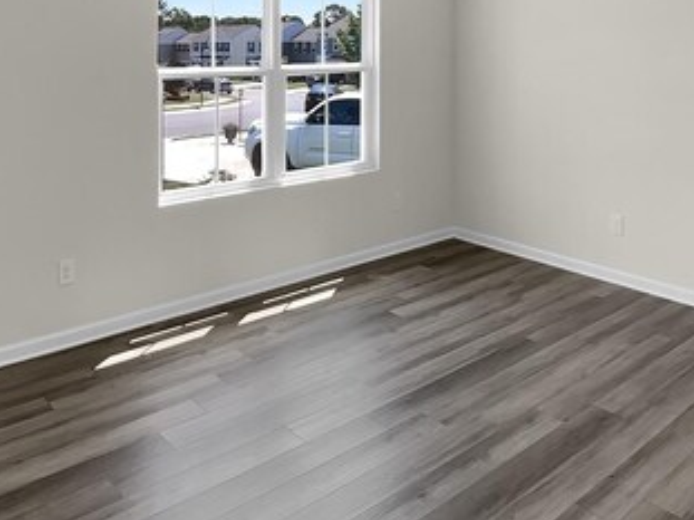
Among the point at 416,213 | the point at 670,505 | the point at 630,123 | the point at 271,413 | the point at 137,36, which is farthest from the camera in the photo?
the point at 416,213

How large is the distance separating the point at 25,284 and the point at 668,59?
13.2 feet

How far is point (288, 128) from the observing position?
16.2 feet

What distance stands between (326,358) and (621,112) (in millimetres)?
2658

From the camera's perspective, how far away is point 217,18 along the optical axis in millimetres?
4318

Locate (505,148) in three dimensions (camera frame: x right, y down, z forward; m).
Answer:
(1.21, -0.87, 5.62)

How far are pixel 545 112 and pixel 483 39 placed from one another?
0.79 m

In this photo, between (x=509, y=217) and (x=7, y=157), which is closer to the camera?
(x=7, y=157)

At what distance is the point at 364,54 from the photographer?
525 centimetres

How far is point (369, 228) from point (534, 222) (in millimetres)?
1243

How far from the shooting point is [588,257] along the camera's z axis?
526 cm

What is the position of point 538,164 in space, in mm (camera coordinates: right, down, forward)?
(1415, -726, 5428)

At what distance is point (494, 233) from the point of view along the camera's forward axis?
19.2 feet

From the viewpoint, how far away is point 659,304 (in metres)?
4.72

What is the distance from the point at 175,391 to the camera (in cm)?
344

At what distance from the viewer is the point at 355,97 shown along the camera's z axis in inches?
209

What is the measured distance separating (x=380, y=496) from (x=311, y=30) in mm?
3285

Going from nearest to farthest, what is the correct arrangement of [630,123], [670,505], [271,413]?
[670,505], [271,413], [630,123]

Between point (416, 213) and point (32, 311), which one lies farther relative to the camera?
point (416, 213)

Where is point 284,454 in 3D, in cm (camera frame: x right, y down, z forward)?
(-25, 75, 296)

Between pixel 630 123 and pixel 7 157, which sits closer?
pixel 7 157

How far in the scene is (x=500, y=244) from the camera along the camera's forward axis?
579cm

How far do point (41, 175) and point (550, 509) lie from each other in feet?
9.13
